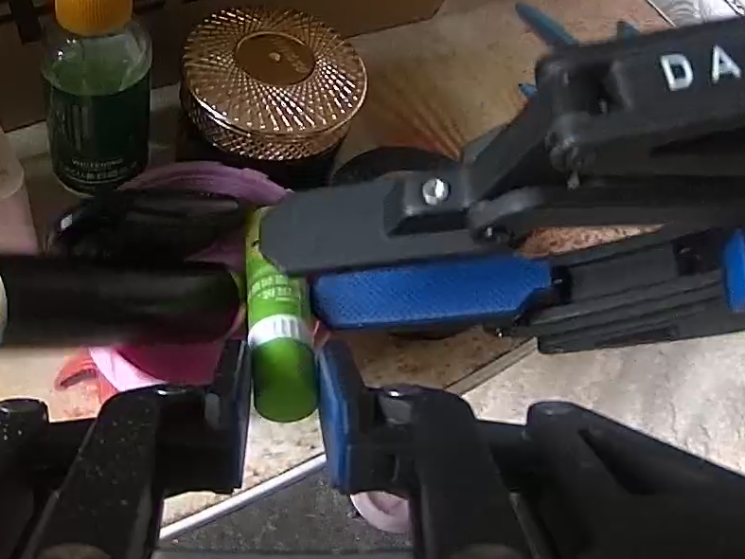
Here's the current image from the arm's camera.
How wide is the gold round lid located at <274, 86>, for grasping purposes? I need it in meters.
around 0.057 meters

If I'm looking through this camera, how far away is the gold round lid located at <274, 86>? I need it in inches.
around 8.3 inches

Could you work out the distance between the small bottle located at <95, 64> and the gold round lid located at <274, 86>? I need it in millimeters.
around 54 millimeters

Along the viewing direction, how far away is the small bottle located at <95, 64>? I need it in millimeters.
around 185 millimeters

